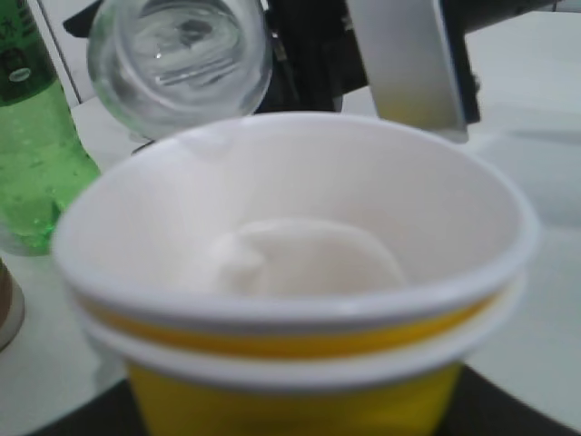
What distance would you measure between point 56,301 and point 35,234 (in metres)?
0.044

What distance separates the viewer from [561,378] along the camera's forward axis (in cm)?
17.4

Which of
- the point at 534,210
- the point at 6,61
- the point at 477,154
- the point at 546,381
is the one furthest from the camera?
the point at 477,154

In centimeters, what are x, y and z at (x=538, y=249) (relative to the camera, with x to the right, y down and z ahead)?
(12.5, 2.3, 22.7)

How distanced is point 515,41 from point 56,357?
464 millimetres

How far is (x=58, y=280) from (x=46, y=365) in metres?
0.056

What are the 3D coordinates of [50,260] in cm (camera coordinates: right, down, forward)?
(-13.9, 3.3, 26.0)

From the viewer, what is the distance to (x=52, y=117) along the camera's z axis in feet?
0.773

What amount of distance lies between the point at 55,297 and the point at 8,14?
14.0cm

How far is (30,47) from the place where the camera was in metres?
0.216

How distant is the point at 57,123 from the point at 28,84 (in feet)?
0.088

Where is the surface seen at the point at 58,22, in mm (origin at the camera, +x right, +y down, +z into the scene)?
(-215, -167, 418)

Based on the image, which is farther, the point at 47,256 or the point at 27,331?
the point at 47,256

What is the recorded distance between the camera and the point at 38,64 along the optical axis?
0.221 meters

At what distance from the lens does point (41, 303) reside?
235 mm

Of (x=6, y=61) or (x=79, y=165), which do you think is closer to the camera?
(x=6, y=61)

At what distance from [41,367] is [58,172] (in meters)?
0.103

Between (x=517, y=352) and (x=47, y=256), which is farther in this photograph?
(x=47, y=256)

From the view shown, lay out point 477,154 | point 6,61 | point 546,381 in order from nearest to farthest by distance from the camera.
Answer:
1. point 546,381
2. point 6,61
3. point 477,154

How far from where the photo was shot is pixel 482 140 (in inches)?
12.25

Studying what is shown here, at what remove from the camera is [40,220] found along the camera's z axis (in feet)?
0.829

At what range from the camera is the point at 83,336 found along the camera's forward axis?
21.5 centimetres

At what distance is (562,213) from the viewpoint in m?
0.246
